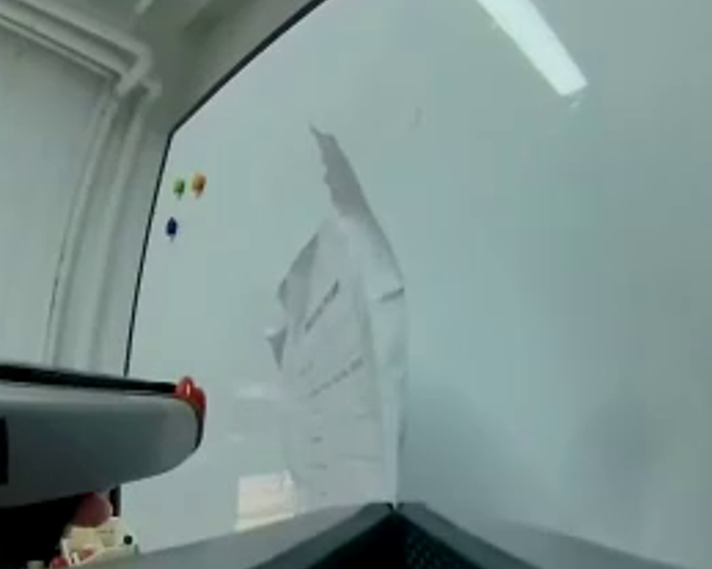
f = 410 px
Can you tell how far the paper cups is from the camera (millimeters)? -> no paper cups in this image
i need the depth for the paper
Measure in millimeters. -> ~155 millimetres
